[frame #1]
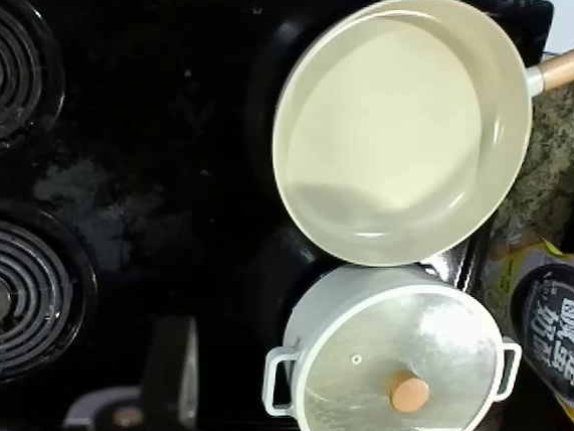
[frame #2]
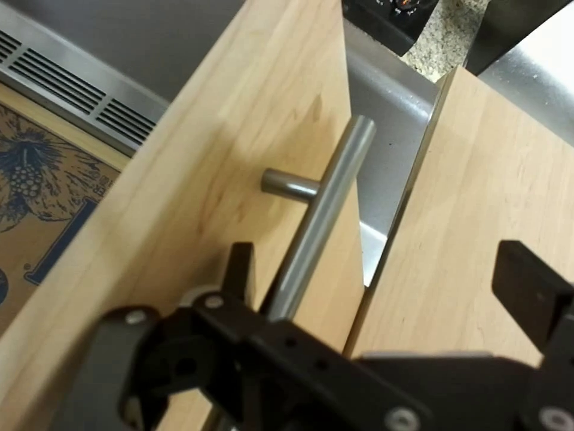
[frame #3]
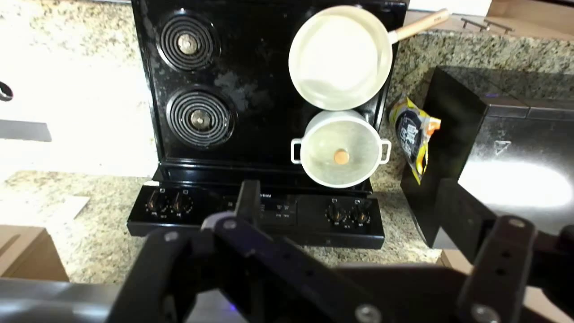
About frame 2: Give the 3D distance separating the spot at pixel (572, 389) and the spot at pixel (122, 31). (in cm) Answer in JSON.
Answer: {"answer_cm": 44.4}
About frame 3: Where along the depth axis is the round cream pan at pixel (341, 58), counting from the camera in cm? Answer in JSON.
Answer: {"answer_cm": 97.0}
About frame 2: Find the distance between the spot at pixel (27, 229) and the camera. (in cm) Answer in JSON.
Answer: {"answer_cm": 40.5}
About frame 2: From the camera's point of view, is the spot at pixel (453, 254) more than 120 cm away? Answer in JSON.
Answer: {"answer": false}
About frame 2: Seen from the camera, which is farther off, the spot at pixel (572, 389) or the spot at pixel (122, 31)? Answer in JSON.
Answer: {"answer": "spot at pixel (122, 31)"}
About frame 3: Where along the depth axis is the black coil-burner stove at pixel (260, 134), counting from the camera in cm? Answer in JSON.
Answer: {"answer_cm": 111.9}
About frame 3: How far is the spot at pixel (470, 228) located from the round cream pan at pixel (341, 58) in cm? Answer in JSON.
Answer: {"answer_cm": 90.5}
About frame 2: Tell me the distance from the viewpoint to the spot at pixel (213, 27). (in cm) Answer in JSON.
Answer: {"answer_cm": 38.9}
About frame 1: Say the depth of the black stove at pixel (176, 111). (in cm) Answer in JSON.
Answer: {"answer_cm": 77.7}
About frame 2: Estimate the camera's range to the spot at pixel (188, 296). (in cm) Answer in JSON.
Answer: {"answer_cm": 12.8}
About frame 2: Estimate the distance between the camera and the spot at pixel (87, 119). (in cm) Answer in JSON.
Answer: {"answer_cm": 42.4}
